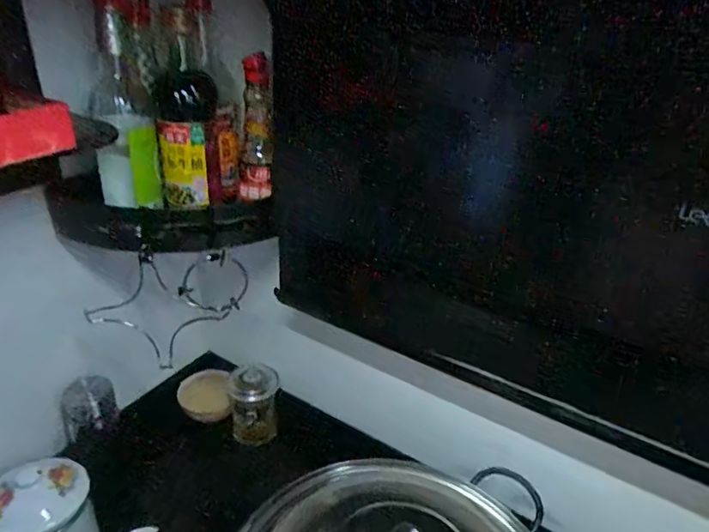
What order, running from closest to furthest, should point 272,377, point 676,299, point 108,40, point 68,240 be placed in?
point 108,40
point 676,299
point 68,240
point 272,377

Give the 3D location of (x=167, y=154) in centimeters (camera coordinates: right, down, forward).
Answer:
(-23.3, -13.9, 65.7)

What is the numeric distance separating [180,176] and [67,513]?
1.518 feet

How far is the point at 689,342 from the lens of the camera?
64.7 cm

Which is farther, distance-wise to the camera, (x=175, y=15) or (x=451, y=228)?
(x=451, y=228)

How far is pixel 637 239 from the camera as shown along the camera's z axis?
2.224ft

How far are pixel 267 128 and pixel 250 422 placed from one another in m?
0.503

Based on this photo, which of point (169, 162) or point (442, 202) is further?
point (442, 202)

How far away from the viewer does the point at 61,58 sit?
72.5 cm

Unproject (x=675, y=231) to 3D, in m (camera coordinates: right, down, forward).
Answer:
(0.400, -0.043, 0.655)

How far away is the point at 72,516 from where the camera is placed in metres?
0.690

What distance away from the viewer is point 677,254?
655 millimetres

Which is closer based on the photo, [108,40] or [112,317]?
[108,40]

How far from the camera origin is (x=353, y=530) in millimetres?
572

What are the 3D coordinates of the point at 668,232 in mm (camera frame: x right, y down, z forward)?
(393, -41, 659)

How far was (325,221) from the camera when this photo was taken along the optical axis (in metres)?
0.759

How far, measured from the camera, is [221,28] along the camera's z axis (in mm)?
670

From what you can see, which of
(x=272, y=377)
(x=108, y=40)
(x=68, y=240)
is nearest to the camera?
(x=108, y=40)

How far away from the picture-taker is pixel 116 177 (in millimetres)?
697

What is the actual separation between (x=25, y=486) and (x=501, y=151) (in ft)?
2.502

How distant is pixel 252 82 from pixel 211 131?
0.282 ft

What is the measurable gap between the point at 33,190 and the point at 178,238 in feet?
0.553

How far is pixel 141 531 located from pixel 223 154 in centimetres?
54.6
